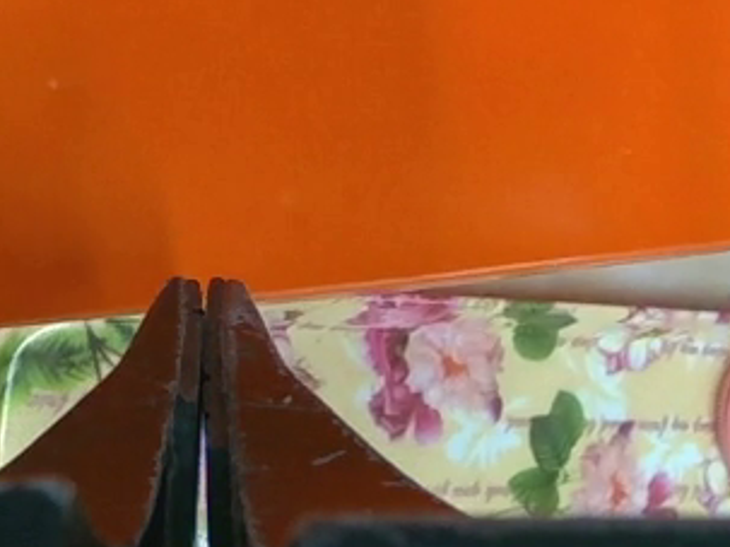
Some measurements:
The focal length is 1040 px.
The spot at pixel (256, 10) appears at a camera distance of 0.189m.
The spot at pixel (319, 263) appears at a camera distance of 0.195m.
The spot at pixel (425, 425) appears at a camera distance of 0.287m.
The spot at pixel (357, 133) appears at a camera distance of 0.195m.
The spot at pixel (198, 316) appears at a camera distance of 0.127m.
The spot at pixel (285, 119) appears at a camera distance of 0.191m.
